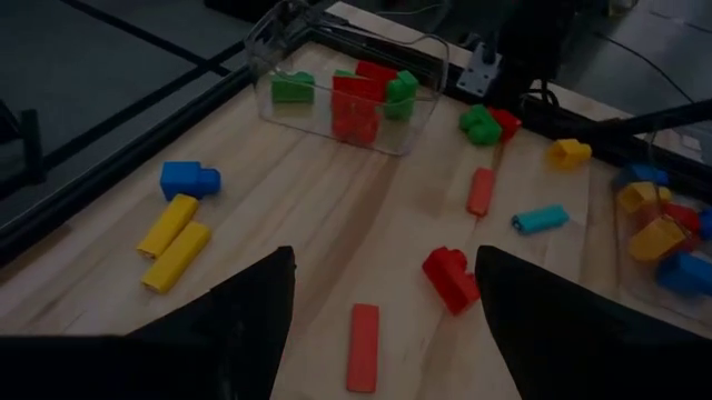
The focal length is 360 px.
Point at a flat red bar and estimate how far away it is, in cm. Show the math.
Position in the image: (364, 347)
Opposite edges: (348, 347), (378, 349)
Size in pixels = √((378 - 348)² + (349 - 347)²) = 30 px
Real size ≈ 2.7 cm
Distance = focal length × real size / size in pixels = 360 × 2.7 / 30 = 32.4 cm
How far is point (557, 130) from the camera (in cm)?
57.7
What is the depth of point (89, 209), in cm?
38.0
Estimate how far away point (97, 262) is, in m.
0.35
